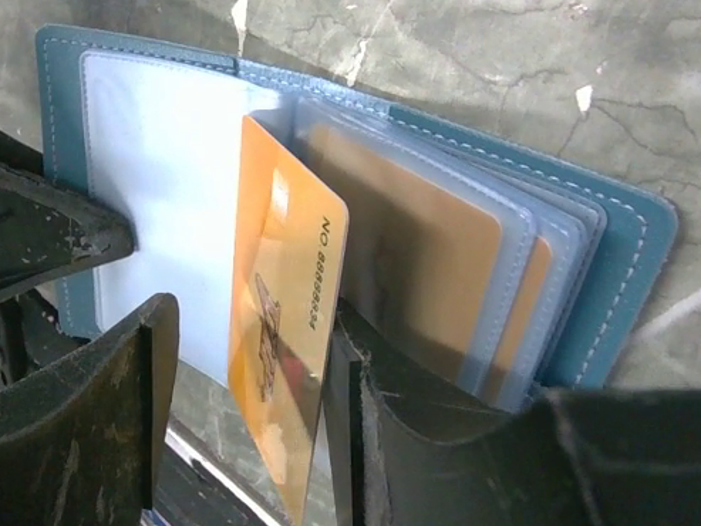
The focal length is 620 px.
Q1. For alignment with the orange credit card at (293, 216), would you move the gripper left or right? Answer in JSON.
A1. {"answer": "right"}

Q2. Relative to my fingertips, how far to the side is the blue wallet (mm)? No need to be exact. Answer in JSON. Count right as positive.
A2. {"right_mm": -35}

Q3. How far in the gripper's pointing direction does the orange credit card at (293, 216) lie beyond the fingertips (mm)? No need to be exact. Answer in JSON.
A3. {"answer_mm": 6}

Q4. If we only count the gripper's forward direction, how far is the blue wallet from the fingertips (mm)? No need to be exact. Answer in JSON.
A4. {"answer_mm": 57}

